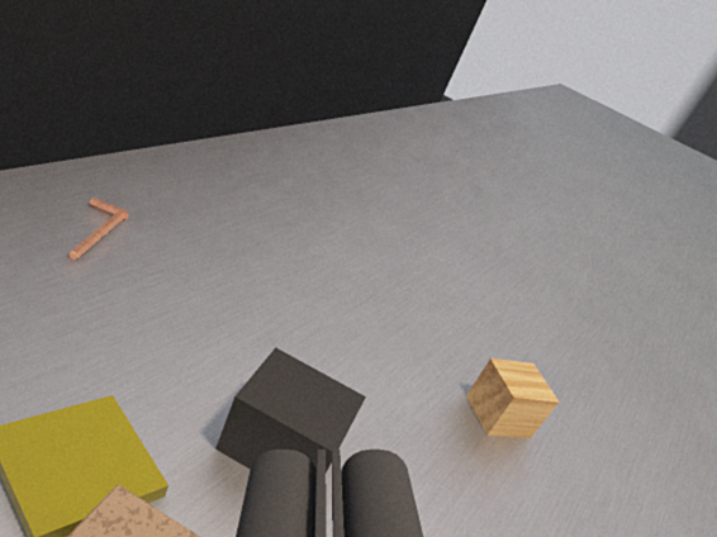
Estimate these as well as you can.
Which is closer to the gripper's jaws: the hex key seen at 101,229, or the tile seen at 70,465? tile
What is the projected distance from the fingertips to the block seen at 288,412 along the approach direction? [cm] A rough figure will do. 12
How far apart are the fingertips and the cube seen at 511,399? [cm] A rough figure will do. 22
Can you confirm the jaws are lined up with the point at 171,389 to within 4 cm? no
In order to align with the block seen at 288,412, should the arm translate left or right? left
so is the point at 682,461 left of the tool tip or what no
